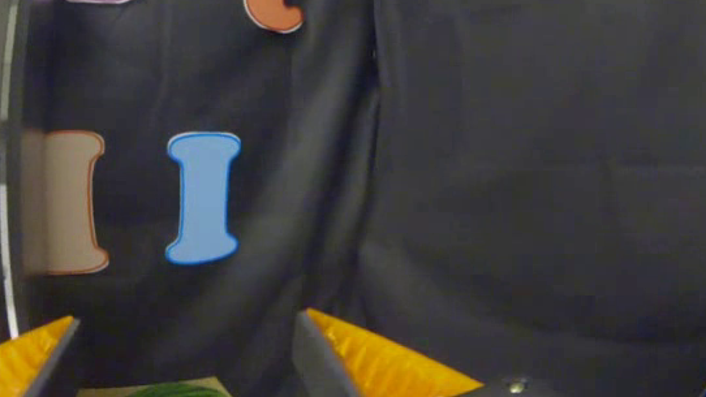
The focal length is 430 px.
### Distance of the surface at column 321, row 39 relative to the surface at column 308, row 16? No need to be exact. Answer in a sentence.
The 3D distance between the surface at column 308, row 16 and the surface at column 321, row 39 comes to 0.07 m.

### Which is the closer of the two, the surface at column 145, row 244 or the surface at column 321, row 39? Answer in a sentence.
Of the surface at column 321, row 39 and the surface at column 145, row 244, the one nearer the lens is the surface at column 145, row 244.

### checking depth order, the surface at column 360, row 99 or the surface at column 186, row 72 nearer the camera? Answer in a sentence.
For the surface at column 360, row 99 versus the surface at column 186, row 72, closer to the camera is the surface at column 186, row 72.

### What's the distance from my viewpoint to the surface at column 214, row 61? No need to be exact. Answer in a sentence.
The depth at the surface at column 214, row 61 is 0.78 m.

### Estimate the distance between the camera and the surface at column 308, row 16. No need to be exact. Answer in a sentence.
The estimated depth of the surface at column 308, row 16 from the camera is 0.94 m.

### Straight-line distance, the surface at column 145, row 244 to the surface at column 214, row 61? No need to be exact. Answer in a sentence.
The surface at column 214, row 61 lies at a distance from the surface at column 145, row 244 of about 0.45 m.

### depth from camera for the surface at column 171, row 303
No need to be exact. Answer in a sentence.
Seen from the camera, the surface at column 171, row 303 lies at a depth of 0.80 m.

